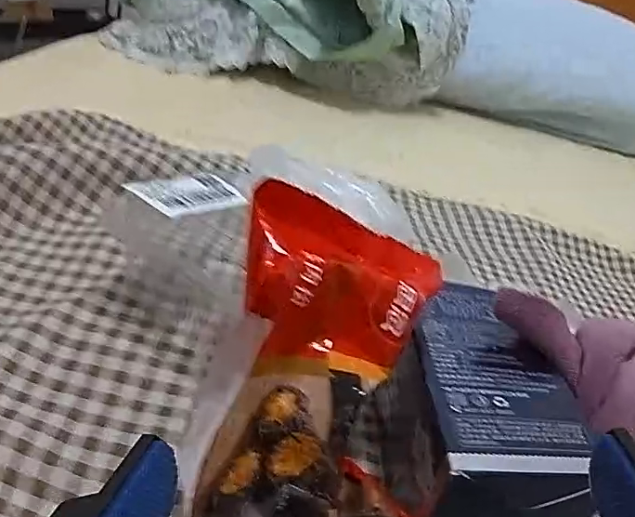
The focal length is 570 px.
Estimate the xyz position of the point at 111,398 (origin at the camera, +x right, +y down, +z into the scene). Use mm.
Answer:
(-89, 59, 231)

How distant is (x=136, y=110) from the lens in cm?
64.9

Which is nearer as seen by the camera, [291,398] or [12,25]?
[291,398]

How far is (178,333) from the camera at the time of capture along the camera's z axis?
0.911 ft

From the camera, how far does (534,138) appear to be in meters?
0.959

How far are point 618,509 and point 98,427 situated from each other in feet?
0.636

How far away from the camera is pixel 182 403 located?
239 mm

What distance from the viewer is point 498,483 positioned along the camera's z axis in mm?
154

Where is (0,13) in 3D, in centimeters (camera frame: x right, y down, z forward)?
(-87.8, -66.7, 129.2)

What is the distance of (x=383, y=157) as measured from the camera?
26.19 inches

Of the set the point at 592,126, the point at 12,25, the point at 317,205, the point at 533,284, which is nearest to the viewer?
the point at 317,205

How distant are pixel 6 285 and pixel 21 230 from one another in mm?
58

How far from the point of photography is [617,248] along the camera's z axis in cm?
54.0

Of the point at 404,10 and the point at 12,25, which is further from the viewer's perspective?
the point at 12,25

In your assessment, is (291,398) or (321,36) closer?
(291,398)

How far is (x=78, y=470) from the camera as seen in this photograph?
0.637 feet

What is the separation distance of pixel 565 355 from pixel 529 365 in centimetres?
1.7

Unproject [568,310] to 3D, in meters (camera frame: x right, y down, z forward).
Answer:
(0.193, 0.039, 0.411)

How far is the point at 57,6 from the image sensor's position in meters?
1.424

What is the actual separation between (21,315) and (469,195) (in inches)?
19.04

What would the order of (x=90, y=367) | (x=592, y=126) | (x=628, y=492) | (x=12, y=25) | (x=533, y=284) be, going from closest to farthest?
(x=628, y=492) < (x=90, y=367) < (x=533, y=284) < (x=592, y=126) < (x=12, y=25)

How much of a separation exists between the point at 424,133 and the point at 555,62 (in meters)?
0.387

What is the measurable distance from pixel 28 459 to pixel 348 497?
0.403 ft
